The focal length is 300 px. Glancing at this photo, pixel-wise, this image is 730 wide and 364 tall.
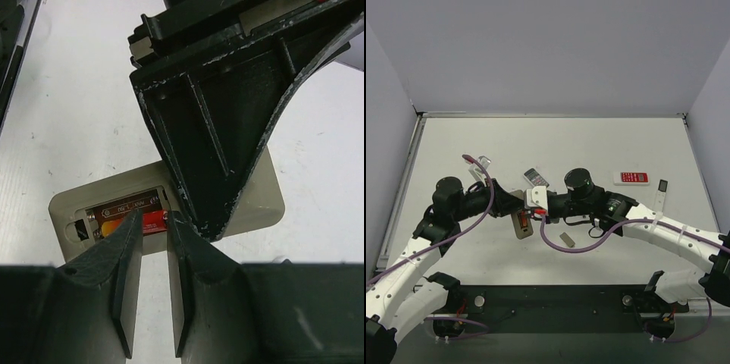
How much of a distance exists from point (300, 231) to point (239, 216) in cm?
37.0

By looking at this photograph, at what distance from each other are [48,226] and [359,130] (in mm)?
601

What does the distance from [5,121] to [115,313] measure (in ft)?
1.207

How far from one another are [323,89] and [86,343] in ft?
2.196

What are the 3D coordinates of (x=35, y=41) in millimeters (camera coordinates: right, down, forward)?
(-204, -197, 400)

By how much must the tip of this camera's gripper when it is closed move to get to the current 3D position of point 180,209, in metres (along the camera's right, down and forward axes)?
(0.013, -0.004, 0.004)

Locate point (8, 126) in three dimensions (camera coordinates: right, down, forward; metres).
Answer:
(-0.214, -0.069, 0.350)

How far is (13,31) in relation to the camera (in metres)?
0.382

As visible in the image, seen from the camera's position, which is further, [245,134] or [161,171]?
[161,171]

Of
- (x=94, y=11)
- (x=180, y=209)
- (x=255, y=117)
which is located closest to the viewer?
(x=255, y=117)

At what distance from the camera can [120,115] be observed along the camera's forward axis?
0.416 meters

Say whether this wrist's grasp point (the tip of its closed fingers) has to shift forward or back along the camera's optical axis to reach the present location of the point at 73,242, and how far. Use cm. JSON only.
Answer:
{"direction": "forward", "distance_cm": 2.1}

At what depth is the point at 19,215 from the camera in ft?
1.068

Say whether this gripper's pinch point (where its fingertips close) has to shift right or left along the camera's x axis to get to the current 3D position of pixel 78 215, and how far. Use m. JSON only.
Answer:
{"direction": "left", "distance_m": 0.045}

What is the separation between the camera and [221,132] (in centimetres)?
13.4

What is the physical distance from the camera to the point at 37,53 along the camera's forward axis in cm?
39.5

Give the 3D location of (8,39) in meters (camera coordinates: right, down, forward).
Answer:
(-0.230, -0.190, 0.375)

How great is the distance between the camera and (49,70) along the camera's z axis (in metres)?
0.395

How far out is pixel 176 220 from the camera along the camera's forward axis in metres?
0.127

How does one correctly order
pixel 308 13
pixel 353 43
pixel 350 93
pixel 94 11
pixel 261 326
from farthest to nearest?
1. pixel 353 43
2. pixel 350 93
3. pixel 94 11
4. pixel 308 13
5. pixel 261 326

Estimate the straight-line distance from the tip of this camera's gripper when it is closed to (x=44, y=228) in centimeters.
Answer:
23.6

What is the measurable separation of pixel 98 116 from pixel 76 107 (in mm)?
31

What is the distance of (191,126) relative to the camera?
0.445 feet

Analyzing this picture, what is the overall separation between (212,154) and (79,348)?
0.338 feet

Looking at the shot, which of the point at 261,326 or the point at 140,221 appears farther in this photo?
the point at 140,221

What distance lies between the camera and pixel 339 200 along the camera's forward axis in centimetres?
53.2
